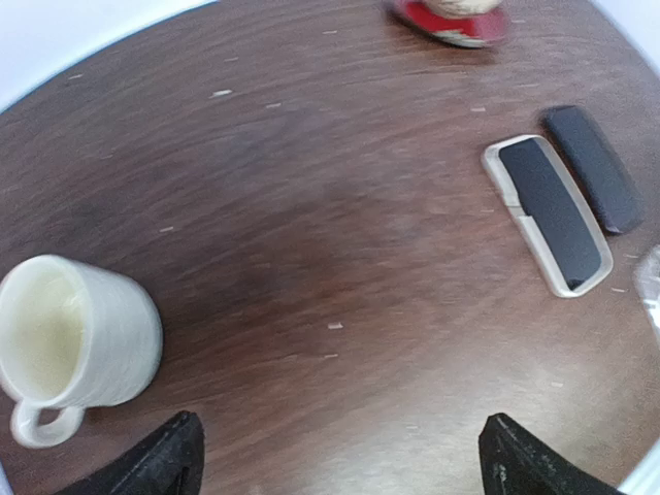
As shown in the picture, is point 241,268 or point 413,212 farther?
point 413,212

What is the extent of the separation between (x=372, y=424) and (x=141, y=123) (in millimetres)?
331

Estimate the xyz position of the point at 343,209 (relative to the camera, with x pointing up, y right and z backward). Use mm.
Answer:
(37, 4, -268)

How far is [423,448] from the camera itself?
0.732ft

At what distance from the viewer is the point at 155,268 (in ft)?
0.81

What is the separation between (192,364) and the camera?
0.23 meters

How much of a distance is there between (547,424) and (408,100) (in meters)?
0.32

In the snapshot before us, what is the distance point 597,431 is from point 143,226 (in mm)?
438

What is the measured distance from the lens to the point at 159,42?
12.31 inches

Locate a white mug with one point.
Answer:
(77, 336)

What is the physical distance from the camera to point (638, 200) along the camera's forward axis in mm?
301

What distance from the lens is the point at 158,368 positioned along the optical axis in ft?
0.74

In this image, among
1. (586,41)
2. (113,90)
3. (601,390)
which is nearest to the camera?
(601,390)

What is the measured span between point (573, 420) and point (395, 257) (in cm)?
21.7

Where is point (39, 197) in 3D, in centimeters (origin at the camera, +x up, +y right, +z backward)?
(6.0, -29.9, -25.4)

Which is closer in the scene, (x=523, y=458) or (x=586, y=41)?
(x=523, y=458)

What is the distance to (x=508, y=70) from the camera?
1.089 feet

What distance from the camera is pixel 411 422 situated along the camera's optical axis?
22.8cm
